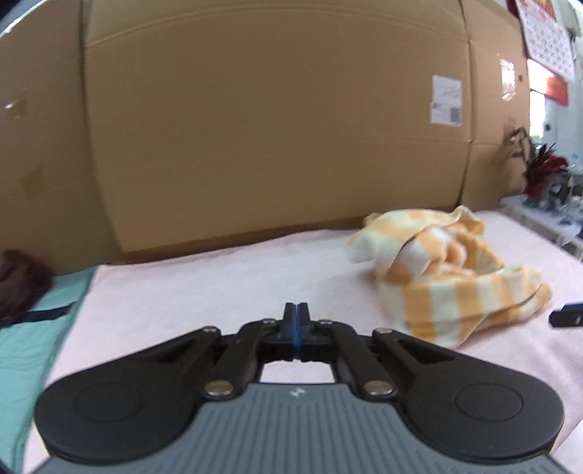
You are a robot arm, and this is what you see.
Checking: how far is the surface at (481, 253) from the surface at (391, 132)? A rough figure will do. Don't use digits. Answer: Twenty-four centimetres
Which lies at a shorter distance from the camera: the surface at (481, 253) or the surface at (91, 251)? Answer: The surface at (481, 253)
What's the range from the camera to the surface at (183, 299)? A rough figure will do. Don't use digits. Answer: Thirty-one centimetres
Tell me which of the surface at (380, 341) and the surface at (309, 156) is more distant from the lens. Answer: The surface at (309, 156)
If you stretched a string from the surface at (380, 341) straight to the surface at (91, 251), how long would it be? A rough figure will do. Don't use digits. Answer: Fifty-two centimetres
